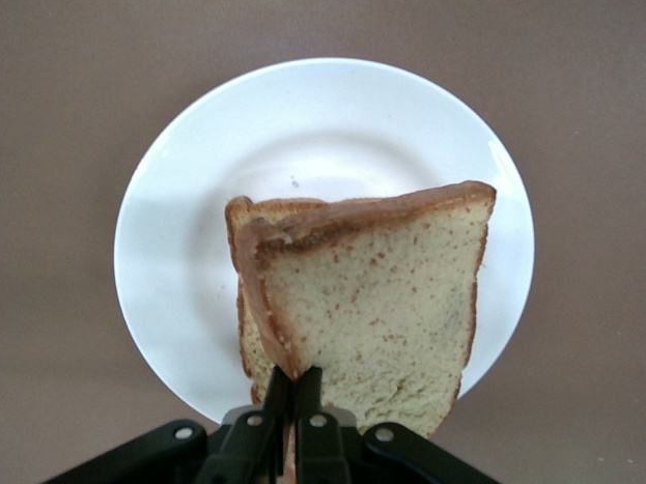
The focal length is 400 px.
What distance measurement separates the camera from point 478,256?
0.577ft

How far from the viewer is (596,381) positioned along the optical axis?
0.291m

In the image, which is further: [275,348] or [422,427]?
[422,427]

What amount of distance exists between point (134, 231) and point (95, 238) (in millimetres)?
46

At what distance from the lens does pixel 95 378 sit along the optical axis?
0.868 ft

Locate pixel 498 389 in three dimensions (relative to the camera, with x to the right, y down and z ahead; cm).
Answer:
(12.7, 10.7, 28.8)

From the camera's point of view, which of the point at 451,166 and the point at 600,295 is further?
the point at 600,295

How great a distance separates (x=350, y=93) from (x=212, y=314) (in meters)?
0.147

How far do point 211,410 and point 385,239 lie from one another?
16.6cm

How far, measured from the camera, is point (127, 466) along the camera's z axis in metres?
0.096

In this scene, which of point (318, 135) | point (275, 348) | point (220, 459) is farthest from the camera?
point (318, 135)

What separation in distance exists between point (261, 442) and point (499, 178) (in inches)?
6.77

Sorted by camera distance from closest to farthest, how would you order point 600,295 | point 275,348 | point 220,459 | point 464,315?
point 220,459
point 275,348
point 464,315
point 600,295

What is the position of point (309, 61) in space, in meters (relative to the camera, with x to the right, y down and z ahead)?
(-0.006, -0.084, 0.186)

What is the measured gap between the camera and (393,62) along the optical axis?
8.52 inches

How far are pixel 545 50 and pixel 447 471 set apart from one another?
0.223 m

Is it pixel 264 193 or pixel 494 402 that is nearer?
pixel 264 193

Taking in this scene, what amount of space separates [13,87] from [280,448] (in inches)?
8.76

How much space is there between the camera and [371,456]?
105mm

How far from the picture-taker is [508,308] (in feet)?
0.748

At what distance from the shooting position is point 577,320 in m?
0.274

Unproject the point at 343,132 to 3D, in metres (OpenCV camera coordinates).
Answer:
(0.011, -0.059, 0.214)

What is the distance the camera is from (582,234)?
0.254 m
